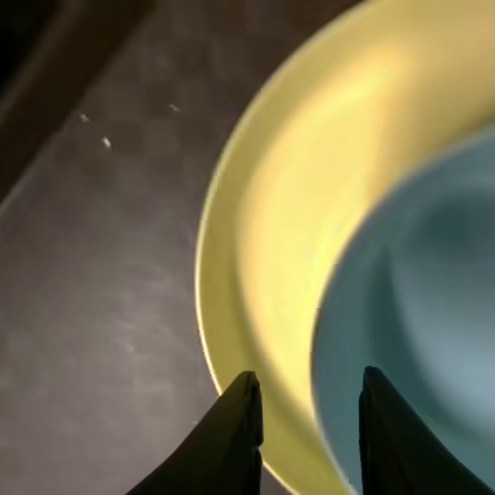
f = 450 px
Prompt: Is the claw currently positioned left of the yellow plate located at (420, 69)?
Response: yes

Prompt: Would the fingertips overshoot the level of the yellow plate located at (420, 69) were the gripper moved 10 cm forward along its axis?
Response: yes

